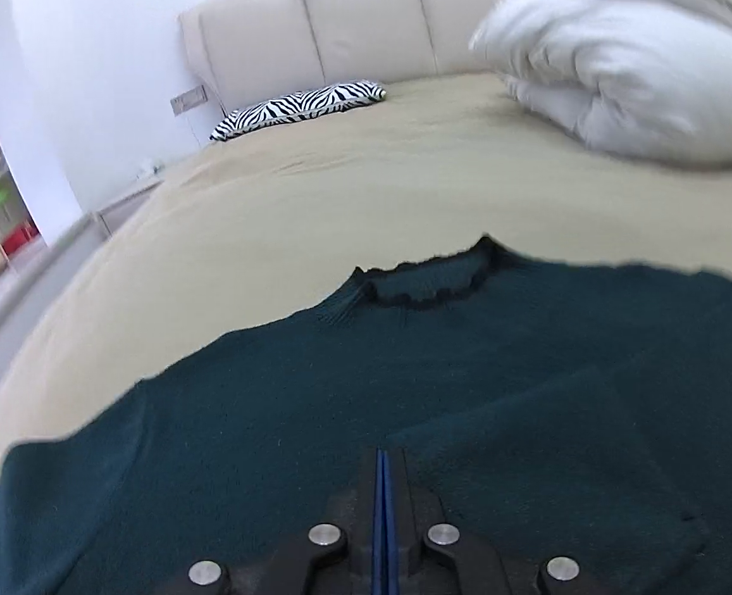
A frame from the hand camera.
1. The cream headboard seen at (327, 26) is how far from the camera?
A. 199.3 centimetres B. 37.6 centimetres C. 65.6 centimetres D. 114.3 centimetres
D. 114.3 centimetres
2. What's the distance to pixel (656, 118) from the camera position?
A. 16.4 centimetres B. 29.9 centimetres
B. 29.9 centimetres
3. distance camera the dark teal knit sweater seen at (441, 374)
A. 77.6 centimetres B. 35.7 centimetres C. 16.4 centimetres
C. 16.4 centimetres
4. So how far away from us is the white duvet seen at (643, 76) in this picture?
A. 13.8 centimetres B. 28.2 centimetres
B. 28.2 centimetres
5. How far back from the lens is the zebra-print pillow seen at (302, 108)?
A. 27.8 centimetres B. 43.0 centimetres C. 103.1 centimetres D. 66.6 centimetres
C. 103.1 centimetres
